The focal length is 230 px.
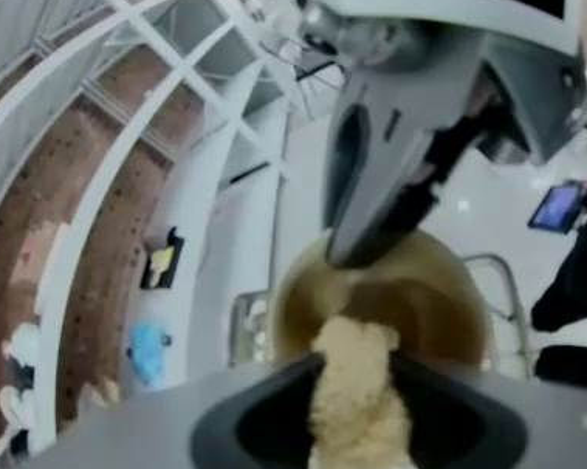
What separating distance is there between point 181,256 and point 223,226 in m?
0.636

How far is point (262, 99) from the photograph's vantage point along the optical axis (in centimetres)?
201.1

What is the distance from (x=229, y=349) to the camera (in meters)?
0.524

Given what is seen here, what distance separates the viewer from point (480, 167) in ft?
2.892

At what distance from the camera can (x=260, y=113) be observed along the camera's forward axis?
200.1 centimetres

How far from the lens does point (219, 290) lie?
1322 mm

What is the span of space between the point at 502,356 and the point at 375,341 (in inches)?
13.06

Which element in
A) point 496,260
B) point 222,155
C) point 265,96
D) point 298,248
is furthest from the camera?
point 265,96

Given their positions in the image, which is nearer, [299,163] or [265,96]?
[299,163]

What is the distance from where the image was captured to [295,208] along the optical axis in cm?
147.5

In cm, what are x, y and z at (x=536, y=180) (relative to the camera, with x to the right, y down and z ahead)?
(111.4, -27.0, 70.1)

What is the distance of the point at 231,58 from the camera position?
171.8cm

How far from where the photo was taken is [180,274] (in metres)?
0.862

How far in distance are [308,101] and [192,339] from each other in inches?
80.45

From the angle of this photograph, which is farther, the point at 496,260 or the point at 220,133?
the point at 220,133

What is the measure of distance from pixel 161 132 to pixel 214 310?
3.959ft

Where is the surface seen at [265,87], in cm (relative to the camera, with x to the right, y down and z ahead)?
(-29.4, -129.1, 190.3)
